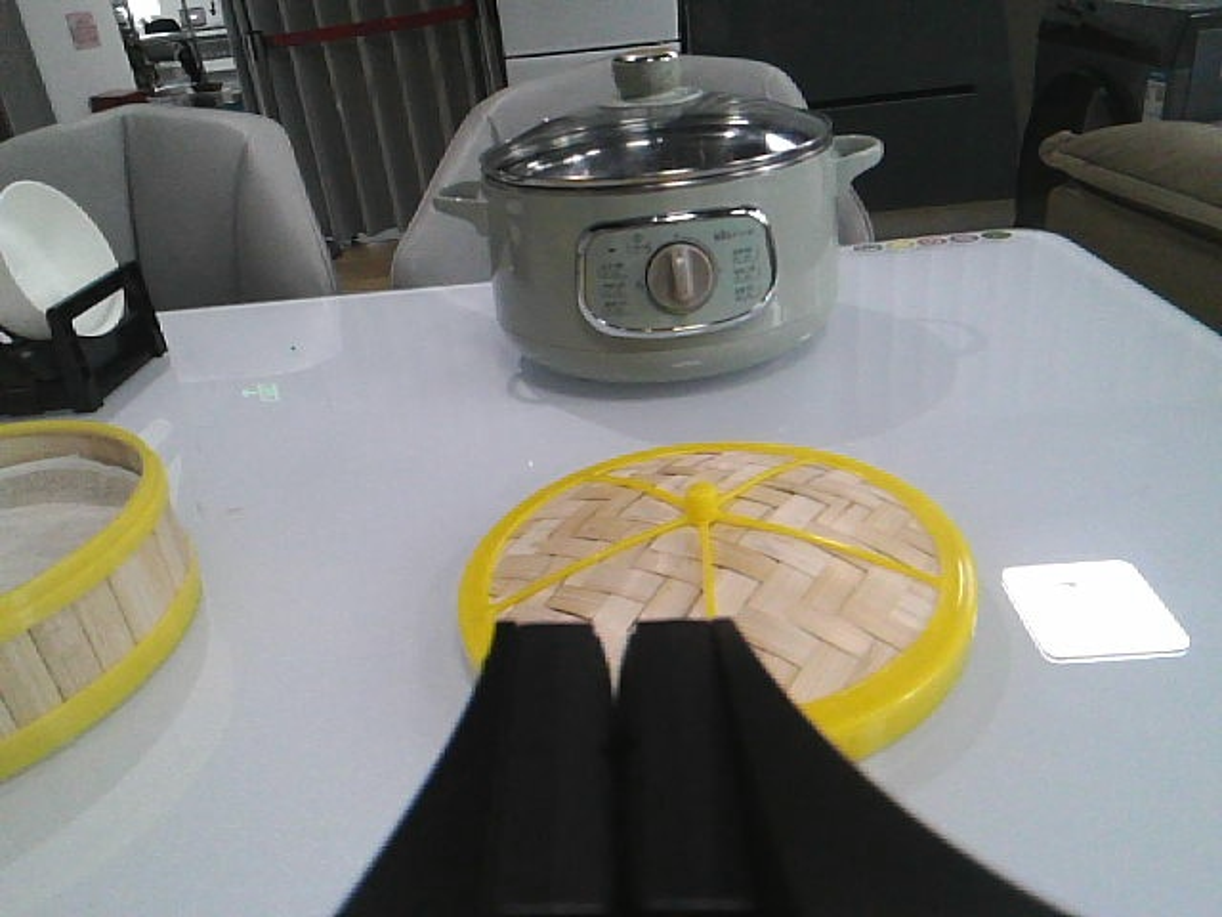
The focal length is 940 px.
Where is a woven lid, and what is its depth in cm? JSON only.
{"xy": [837, 568], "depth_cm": 37.6}
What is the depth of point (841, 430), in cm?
54.8
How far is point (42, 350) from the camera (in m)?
0.697
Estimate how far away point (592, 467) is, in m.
0.496
